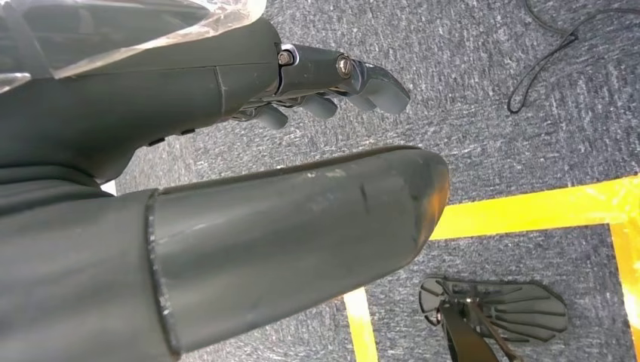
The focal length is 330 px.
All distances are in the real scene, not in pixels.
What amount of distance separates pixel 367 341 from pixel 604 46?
0.676 m

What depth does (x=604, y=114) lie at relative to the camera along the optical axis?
0.456 m

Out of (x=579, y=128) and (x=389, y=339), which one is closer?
(x=579, y=128)

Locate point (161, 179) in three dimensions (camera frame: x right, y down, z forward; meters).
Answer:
(-0.569, -0.016, 1.169)

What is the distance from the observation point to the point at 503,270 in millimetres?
552

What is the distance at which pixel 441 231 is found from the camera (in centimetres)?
60.6

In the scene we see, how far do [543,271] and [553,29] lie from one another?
37.3cm

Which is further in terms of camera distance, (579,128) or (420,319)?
(420,319)

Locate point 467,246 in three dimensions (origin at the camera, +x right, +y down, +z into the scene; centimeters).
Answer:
(26.2, 11.3, 58.1)

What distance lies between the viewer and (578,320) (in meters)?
0.501

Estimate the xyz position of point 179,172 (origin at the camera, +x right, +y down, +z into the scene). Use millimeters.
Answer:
(-477, -38, 1101)

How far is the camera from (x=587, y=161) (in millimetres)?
473

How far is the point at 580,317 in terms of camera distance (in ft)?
1.639

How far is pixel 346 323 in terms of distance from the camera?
75.4 cm

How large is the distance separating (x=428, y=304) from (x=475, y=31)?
0.496m

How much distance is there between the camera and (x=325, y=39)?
705mm

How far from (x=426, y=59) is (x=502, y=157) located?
21.7 centimetres

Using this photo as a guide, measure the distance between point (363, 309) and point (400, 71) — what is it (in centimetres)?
50.5

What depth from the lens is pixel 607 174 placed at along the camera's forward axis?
0.462 meters

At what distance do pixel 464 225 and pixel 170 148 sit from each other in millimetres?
960

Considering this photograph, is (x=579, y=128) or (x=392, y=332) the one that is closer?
(x=579, y=128)
